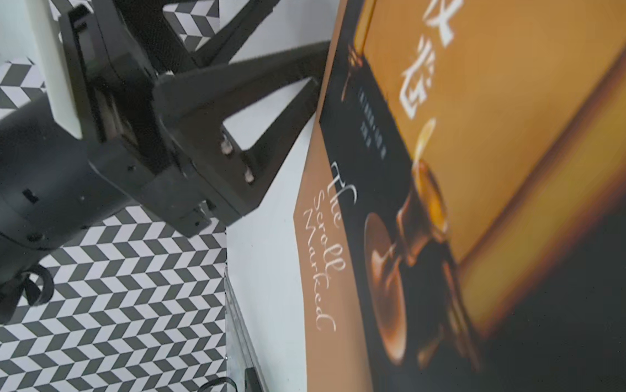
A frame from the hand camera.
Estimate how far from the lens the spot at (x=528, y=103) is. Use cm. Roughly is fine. approx. 7 cm
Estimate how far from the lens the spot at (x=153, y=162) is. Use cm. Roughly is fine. approx. 15 cm
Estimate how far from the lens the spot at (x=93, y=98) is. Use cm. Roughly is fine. approx. 14 cm
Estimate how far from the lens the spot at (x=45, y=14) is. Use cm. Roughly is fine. approx. 11 cm
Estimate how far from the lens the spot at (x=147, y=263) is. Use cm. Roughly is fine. approx. 55 cm
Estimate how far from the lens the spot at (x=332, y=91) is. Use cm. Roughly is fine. approx. 16 cm
